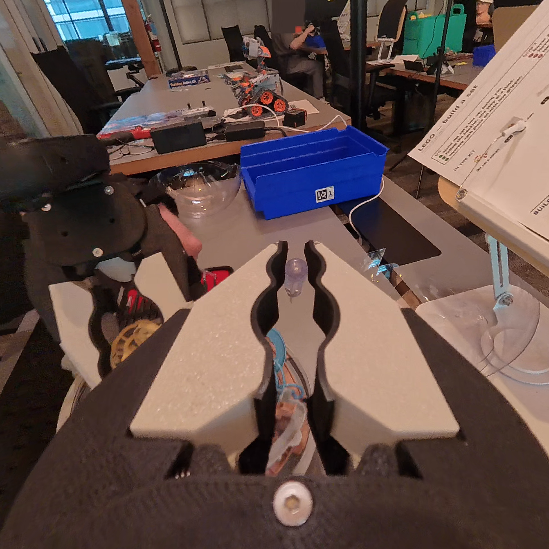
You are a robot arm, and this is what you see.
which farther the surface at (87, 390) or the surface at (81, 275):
The surface at (87, 390).
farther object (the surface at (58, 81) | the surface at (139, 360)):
The surface at (58, 81).
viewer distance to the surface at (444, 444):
5.9 centimetres.
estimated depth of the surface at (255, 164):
82.7 centimetres.
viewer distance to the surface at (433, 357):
7.7 centimetres.
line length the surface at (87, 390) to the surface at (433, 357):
41.3 centimetres.
